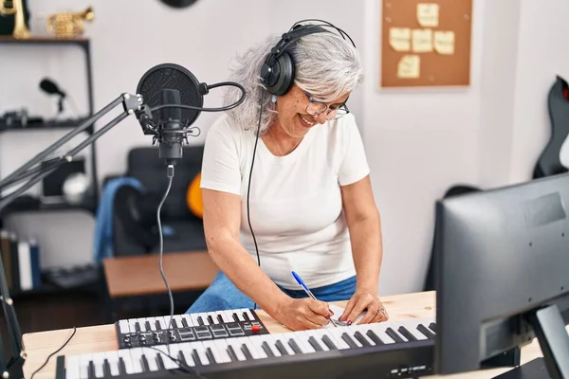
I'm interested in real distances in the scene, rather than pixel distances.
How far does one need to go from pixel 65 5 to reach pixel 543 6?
277cm

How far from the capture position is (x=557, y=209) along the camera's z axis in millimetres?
1157

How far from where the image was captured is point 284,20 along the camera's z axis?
13.5ft

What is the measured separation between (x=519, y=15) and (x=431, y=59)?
415mm

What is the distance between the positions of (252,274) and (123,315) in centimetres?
205

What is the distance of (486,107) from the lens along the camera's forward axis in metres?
3.08

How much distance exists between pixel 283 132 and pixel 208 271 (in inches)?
61.9

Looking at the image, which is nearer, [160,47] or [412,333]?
[412,333]

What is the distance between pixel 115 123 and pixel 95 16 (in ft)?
11.0

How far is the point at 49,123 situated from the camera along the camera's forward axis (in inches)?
154

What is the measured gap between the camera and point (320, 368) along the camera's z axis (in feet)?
3.99

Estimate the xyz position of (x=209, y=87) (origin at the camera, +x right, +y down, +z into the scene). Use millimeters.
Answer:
(-152, -205, 1337)

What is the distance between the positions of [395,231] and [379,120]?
53cm

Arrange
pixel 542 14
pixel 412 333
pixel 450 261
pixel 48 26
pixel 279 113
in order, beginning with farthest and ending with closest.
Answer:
pixel 48 26 > pixel 542 14 > pixel 279 113 > pixel 412 333 > pixel 450 261

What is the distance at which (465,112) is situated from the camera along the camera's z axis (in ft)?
10.2

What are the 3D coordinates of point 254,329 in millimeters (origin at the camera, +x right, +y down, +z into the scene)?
(-64, 302, 1432)

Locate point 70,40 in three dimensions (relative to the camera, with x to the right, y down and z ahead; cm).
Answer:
(-125, -87, 388)

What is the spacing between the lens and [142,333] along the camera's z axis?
1.38 m

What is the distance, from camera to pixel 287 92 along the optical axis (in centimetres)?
169

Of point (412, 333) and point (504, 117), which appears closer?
point (412, 333)

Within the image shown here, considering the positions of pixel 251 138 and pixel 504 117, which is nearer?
pixel 251 138

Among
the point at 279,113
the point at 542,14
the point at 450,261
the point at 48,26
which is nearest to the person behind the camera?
the point at 450,261

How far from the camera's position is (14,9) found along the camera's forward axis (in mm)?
3850
